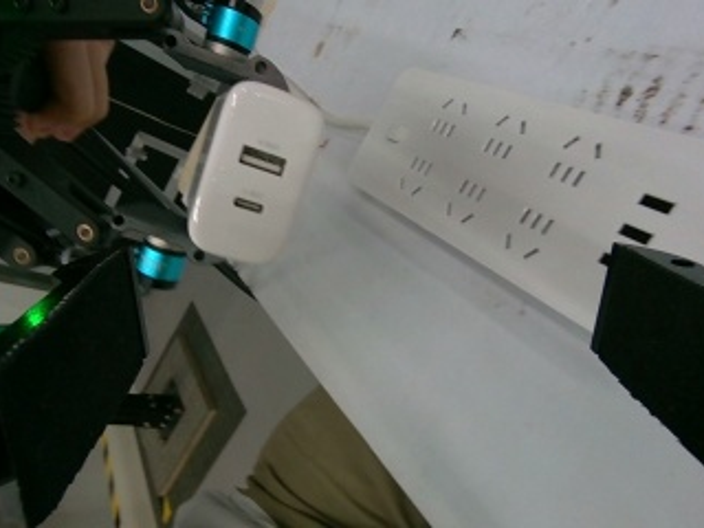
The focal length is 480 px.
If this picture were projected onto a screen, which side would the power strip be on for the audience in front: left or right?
right

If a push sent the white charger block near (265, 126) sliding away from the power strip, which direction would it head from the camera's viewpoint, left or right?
left

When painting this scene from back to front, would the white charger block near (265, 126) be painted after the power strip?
yes

